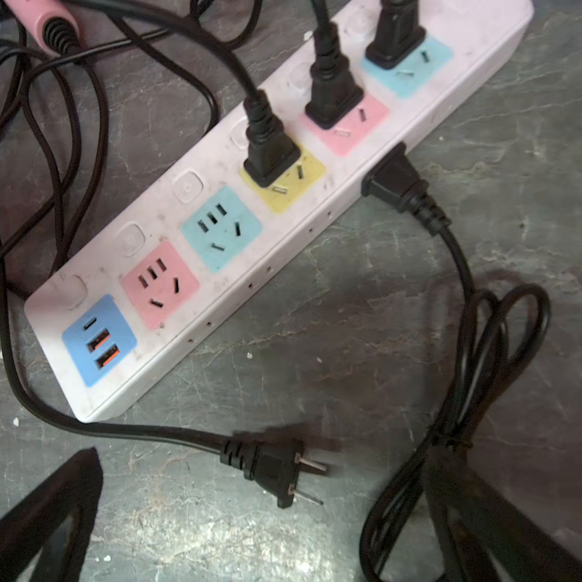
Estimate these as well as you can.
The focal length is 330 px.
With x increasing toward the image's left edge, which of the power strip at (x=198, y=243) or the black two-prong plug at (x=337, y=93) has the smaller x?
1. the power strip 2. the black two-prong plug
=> 2
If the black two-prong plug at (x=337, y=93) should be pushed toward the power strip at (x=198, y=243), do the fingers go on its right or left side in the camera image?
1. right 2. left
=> 1
